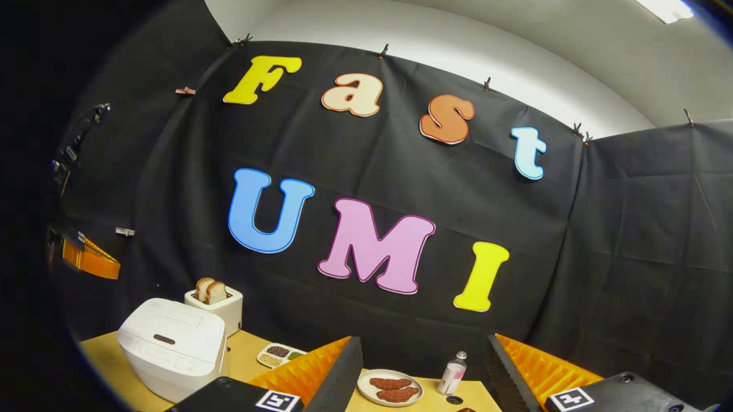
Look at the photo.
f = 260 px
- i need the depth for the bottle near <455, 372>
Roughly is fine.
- ~0.56 m
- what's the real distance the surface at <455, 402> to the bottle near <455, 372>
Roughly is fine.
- ~0.13 m
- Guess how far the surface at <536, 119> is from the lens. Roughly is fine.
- ~1.01 m
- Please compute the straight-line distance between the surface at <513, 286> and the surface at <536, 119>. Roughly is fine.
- ~0.94 m
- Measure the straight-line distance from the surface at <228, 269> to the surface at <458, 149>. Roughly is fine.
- ~1.06 m
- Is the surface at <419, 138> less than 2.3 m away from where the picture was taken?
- yes
